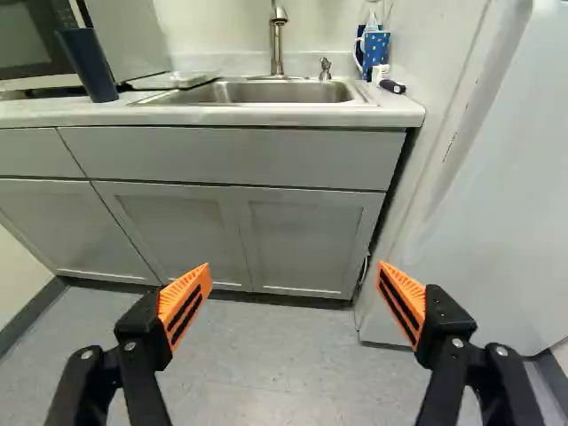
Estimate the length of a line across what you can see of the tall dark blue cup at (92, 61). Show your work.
Actual size: about 7.9 cm
Edges: (75, 70), (104, 56)
Size in the image = sqrt((104 - 75)^2 + (70 - 56)^2) = 32 px
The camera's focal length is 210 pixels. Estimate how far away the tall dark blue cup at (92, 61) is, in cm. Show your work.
Distance from the camera = focal length * actual size / size in the image = 210 * 7.9 / 32 = 51.8 cm
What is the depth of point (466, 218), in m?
0.42
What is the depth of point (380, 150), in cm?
49.9
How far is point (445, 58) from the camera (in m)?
0.38
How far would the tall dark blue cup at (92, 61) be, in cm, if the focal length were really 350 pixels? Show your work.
Distance from the camera = focal length * actual size / size in the image = 350 * 7.9 / 32 = 86.4 cm
